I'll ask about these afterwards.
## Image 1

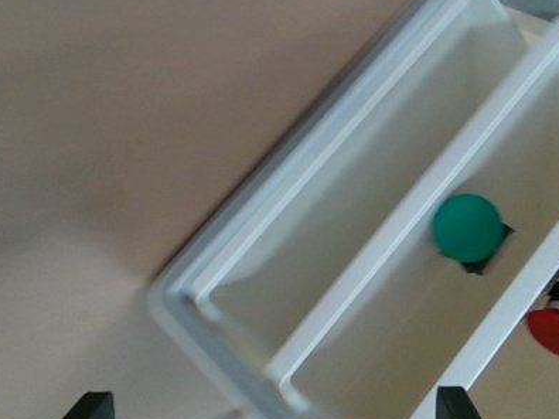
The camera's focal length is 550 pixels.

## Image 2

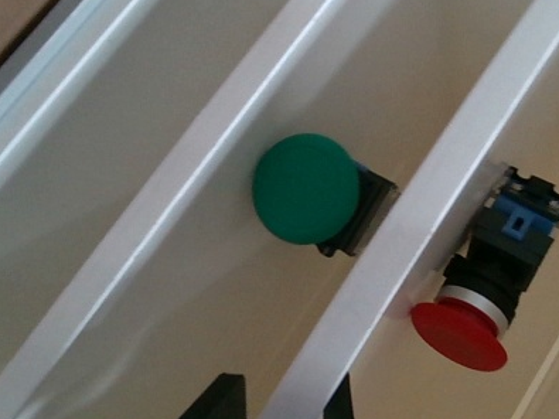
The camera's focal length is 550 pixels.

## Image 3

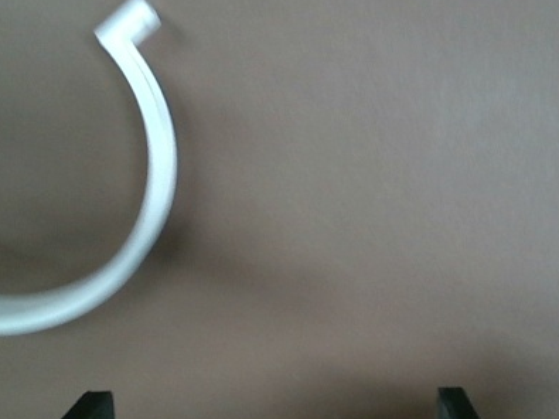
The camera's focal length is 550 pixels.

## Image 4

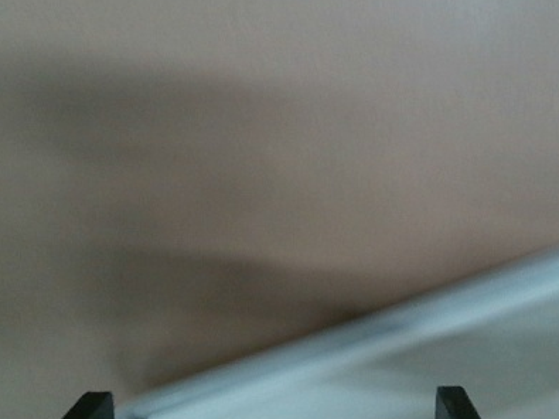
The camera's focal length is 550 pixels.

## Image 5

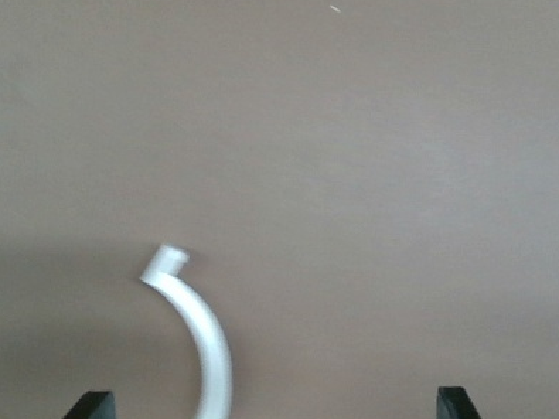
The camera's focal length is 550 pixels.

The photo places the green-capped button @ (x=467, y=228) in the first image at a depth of 282 millimetres.
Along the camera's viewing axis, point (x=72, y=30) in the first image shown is 197 millimetres out.
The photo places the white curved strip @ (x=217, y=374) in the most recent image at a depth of 352 millimetres.
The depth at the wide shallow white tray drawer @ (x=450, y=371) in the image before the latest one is 231 millimetres.
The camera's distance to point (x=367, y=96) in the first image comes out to 295 millimetres.
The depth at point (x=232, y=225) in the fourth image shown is 243 millimetres.
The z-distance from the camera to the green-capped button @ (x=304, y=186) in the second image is 182 millimetres.
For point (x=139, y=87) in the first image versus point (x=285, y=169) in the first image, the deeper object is point (x=285, y=169) in the first image.
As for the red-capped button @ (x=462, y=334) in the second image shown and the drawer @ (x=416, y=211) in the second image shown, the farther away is the red-capped button.
